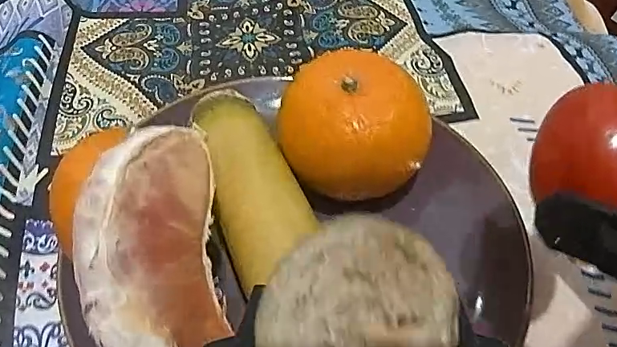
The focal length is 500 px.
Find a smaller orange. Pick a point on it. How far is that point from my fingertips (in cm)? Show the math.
Where the fingertips would meet: at (357, 301), depth ~ 13.1 cm
Smaller orange: at (354, 124), depth ~ 19.4 cm
Forward = object depth - fingertip depth = 19.4 - 13.1 = 6.3 cm
Right of the fingertips ~ -0.1 cm
Down from the fingertips ~ -5.4 cm
Total distance = sqrt(forward**2 + right**2 + down**2) = sqrt(6.3**2 + (-0.1)**2 + (-5.4)**2) = 8.3 cm
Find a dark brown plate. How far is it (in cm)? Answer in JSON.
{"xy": [456, 203], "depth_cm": 22.5}
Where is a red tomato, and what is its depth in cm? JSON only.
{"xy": [603, 145], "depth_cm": 12.5}
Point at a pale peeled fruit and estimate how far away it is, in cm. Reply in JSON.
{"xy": [358, 316], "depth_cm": 9.2}
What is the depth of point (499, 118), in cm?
28.1
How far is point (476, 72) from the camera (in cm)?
29.9
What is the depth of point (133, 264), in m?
0.13
